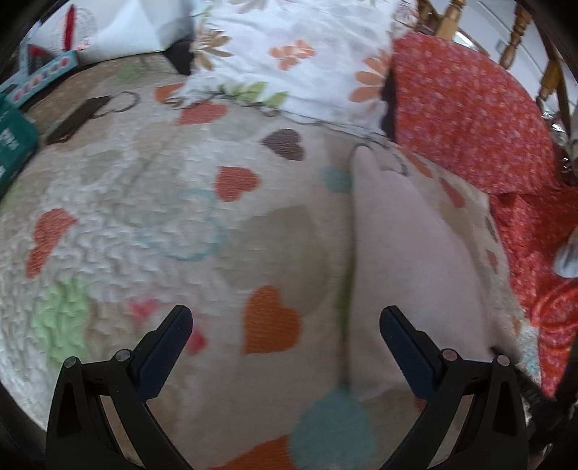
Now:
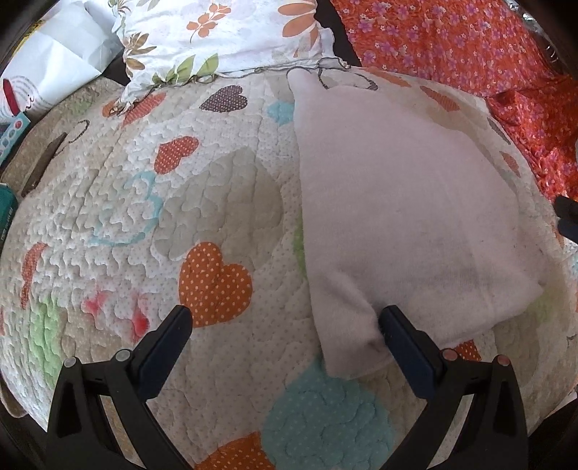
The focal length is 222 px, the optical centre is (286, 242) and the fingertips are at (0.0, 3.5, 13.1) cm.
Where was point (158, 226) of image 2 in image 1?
[220, 253]
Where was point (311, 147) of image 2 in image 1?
[368, 227]
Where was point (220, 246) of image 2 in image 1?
[280, 291]
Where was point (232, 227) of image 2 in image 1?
[290, 277]
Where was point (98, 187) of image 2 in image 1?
[148, 182]
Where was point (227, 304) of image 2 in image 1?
[280, 338]
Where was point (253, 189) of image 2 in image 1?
[307, 248]
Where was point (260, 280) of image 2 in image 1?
[307, 324]
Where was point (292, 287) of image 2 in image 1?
[329, 334]
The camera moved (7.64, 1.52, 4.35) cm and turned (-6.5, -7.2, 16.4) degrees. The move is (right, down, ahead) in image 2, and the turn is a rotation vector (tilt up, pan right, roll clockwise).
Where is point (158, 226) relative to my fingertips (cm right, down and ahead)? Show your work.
Match in image 1: (220, 253)
Lens distortion: too large to triangulate
Depth by eye ≈ 17.0 cm
Right of the camera ≈ -11.1 cm
Down from the camera ≈ -1.4 cm
Offset = (right, down, depth) - fingertips = (-11.1, -1.4, 17.0) - (0.0, 3.5, 13.1) = (-11.1, -4.9, 3.9) cm
Between the fingers? no
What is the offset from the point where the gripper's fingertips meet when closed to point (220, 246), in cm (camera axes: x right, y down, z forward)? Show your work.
Match in image 1: (280, 291)
Lens distortion: small
With the camera's turn undone = (280, 291) rotated by (6.5, 7.2, -16.4) degrees = (318, 261)
Parallax in x = 318 - 220 = 98 px
Pixels from centre = 318 - 286 = 32 px
Depth = (focal length * move right - pixels from centre * move ahead) / parallax = (222 * 7.64 - 32 * 4.35) / 98 = (1696.08 - 139.2) / 98 = 1556.88 / 98 = 15.9 cm
Right of the camera = (x - centre x) * depth / focal length = (220 - 286) * 15.9 / 222 = -4.7 cm
Down from the camera = (y - centre y) * depth / focal length = (246 - 242) * 15.9 / 222 = 0.3 cm
Offset = (right, down, depth) - fingertips = (-4.7, 0.3, 15.9) - (0.0, 3.5, 13.1) = (-4.7, -3.2, 2.8) cm
Between the fingers? no
